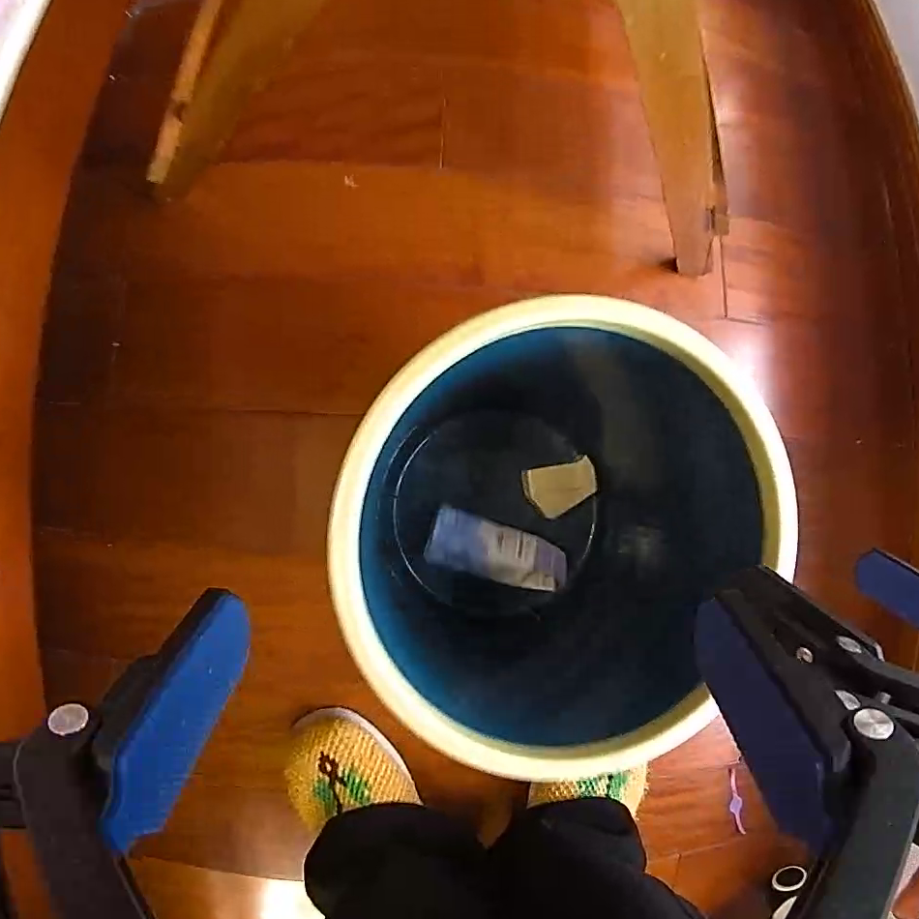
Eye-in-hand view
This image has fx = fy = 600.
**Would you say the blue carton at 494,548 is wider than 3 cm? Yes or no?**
Yes

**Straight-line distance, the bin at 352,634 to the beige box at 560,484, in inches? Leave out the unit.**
11.6

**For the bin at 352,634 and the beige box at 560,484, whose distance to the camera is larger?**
beige box

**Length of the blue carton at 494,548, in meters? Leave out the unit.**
0.127

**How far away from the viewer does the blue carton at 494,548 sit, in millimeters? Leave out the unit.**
498

